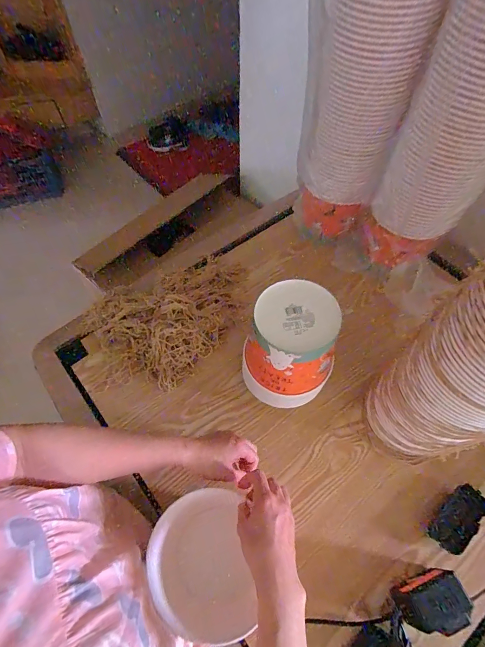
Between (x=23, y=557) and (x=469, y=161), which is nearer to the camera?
(x=23, y=557)

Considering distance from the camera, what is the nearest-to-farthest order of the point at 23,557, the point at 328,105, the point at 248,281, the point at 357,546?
the point at 23,557, the point at 357,546, the point at 328,105, the point at 248,281

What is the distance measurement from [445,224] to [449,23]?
285mm

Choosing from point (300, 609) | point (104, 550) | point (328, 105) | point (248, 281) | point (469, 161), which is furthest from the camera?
point (248, 281)

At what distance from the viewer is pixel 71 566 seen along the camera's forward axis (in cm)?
28.0

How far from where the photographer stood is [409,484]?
55.0cm

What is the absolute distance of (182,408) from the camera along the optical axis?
2.020 feet

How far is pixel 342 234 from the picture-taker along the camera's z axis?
792 mm

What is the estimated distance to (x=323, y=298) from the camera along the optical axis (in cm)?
51.5

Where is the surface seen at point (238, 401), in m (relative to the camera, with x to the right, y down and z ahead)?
(-0.008, 0.154, 0.625)

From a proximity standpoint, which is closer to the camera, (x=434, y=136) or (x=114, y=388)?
(x=434, y=136)

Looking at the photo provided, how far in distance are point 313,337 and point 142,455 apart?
28.5 centimetres

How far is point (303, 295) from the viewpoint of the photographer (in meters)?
0.519

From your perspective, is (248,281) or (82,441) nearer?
(82,441)

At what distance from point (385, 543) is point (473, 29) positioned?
0.713m

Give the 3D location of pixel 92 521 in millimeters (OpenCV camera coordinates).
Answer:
(-173, 230, 365)

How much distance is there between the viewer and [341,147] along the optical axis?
64.1cm

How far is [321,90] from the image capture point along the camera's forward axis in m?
0.599

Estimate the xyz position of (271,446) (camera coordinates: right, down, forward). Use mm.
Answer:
(52, 225, 580)

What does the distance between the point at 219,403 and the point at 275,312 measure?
0.225 metres

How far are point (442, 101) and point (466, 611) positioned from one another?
703 millimetres

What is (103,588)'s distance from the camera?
0.283m

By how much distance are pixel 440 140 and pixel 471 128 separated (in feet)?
0.134
